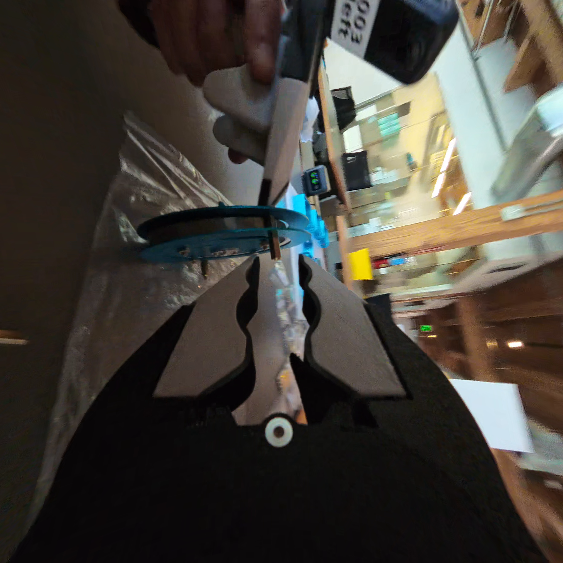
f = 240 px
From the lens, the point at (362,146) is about 462.2 cm away.
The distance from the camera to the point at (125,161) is 17.5 cm.
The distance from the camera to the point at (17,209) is 11.7 cm.
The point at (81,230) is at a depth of 14.1 cm.
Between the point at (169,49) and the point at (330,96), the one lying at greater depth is the point at (330,96).
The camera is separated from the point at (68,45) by 15.3 cm.
